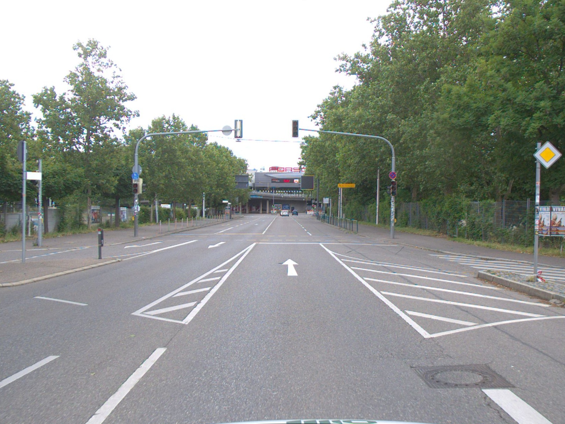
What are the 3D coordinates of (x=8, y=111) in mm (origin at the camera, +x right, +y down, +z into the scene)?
(-27379, -9534, 57893)

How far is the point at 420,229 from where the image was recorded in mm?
39781

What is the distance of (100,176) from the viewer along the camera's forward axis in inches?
1434

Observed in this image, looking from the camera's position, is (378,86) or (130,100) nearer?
(130,100)

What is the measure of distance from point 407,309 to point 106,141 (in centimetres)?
3221

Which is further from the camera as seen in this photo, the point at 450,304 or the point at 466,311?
the point at 450,304

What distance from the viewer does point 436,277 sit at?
14.0 meters

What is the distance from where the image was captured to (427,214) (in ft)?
132

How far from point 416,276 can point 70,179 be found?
22.7 m

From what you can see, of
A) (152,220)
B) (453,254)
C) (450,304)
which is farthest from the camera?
(152,220)

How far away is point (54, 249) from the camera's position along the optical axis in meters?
23.3

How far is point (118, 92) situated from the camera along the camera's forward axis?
3556cm

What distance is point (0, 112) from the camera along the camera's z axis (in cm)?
5882

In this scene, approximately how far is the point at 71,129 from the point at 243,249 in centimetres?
1617

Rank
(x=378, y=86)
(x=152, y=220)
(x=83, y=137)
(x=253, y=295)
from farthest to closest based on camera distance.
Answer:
(x=152, y=220), (x=378, y=86), (x=83, y=137), (x=253, y=295)

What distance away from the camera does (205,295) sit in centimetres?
1076

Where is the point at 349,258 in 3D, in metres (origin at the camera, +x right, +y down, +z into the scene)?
(2.28, 1.49, 19.23)

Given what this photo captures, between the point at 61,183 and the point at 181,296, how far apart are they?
2238 cm

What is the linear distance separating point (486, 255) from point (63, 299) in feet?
53.5

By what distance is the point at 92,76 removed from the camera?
119ft

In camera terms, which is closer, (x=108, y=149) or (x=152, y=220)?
(x=108, y=149)

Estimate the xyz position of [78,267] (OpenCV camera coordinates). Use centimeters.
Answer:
(-534, 139, 1516)

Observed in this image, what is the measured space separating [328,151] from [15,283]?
59.2 m
